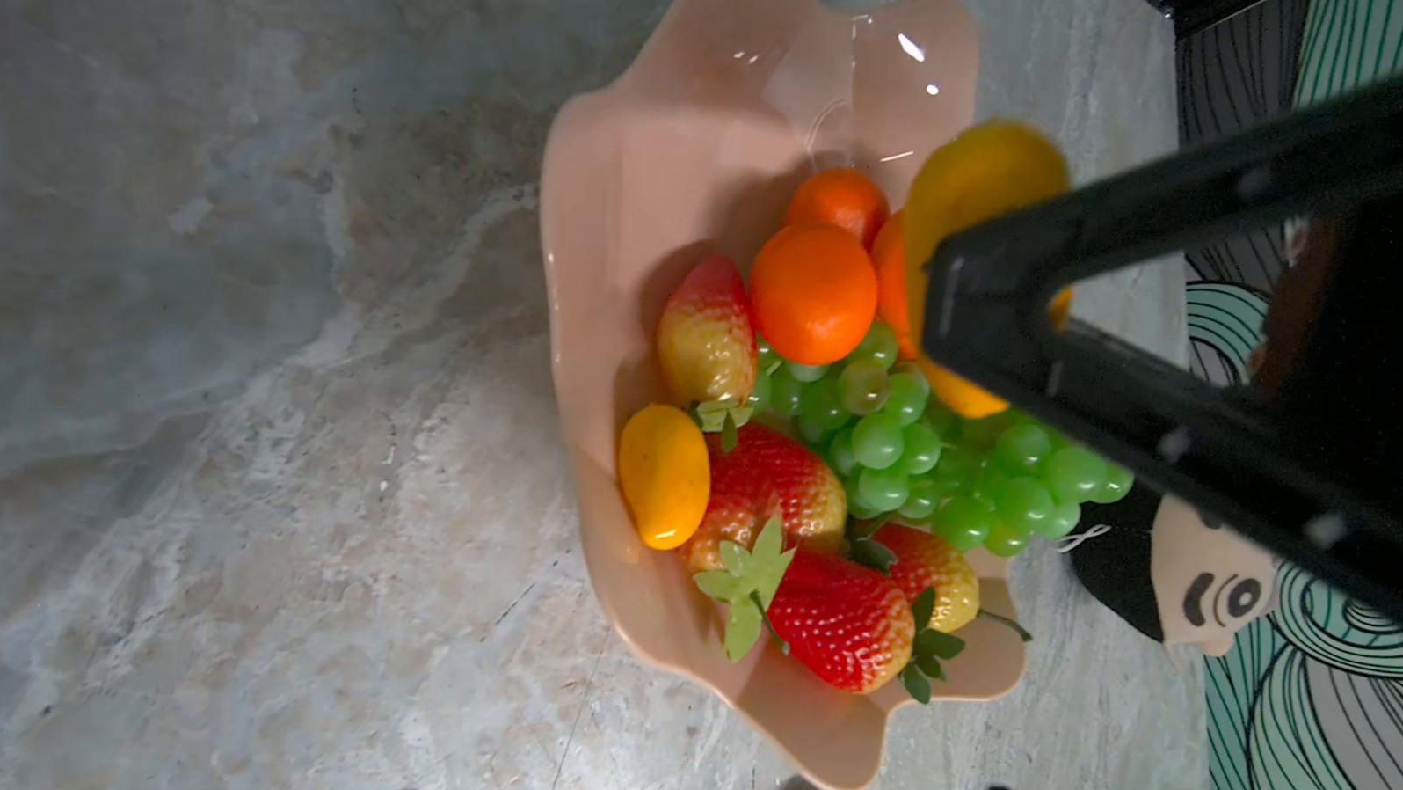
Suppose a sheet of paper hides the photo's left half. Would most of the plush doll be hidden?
no
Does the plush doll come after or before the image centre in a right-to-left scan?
before
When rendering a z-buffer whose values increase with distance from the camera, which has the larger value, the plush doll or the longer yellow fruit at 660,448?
the plush doll
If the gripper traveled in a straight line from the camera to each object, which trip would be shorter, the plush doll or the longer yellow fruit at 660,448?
the longer yellow fruit
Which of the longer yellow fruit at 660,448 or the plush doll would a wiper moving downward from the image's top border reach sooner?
the longer yellow fruit
